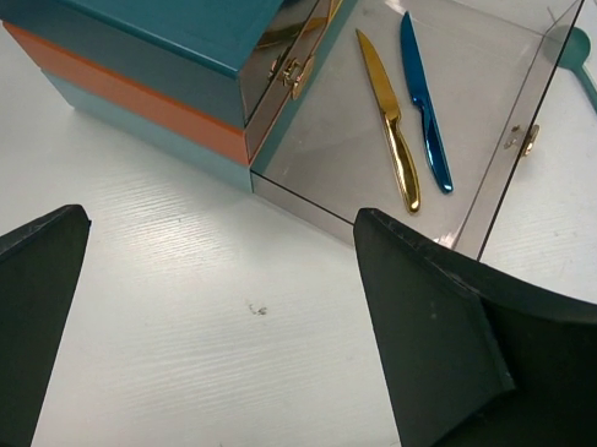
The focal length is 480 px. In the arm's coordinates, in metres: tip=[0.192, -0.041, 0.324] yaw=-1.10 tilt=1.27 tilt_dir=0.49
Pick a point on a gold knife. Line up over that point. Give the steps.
Gold knife: pixel (385, 96)
Where the gripper would land: (254, 308)
Error right in the picture ~ 0.140 m
Error up in the picture ~ 0.215 m
Picture right, in the arm's axes = (cos(yaw), sin(yaw)) = (cos(-1.10), sin(-1.10)) = (0.454, -0.891)
Picture up, in the arm's axes = (-sin(yaw), cos(yaw)) = (0.891, 0.454)
Move = error right * picture right + error up * picture up = 0.140 * (0.454, -0.891) + 0.215 * (0.891, 0.454) = (0.255, -0.027) m
Goal = tip + move = (0.192, -0.041) + (0.255, -0.027) = (0.447, -0.068) m
Length of the move = sqrt(0.255**2 + (-0.027)**2) = 0.256 m
Already lined up (within 0.02 m)? 0.256 >= 0.02, so no
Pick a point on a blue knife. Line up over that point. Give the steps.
Blue knife: pixel (410, 50)
Where the gripper would land: (254, 308)
Error right in the picture ~ 0.171 m
Error up in the picture ~ 0.271 m
Picture right, in the arm's axes = (cos(yaw), sin(yaw)) = (cos(-1.10), sin(-1.10)) = (0.454, -0.891)
Picture up, in the arm's axes = (-sin(yaw), cos(yaw)) = (0.891, 0.454)
Move = error right * picture right + error up * picture up = 0.171 * (0.454, -0.891) + 0.271 * (0.891, 0.454) = (0.319, -0.029) m
Goal = tip + move = (0.192, -0.041) + (0.319, -0.029) = (0.511, -0.070) m
Length of the move = sqrt(0.319**2 + (-0.029)**2) = 0.320 m
Already lined up (within 0.02 m)? 0.320 >= 0.02, so no
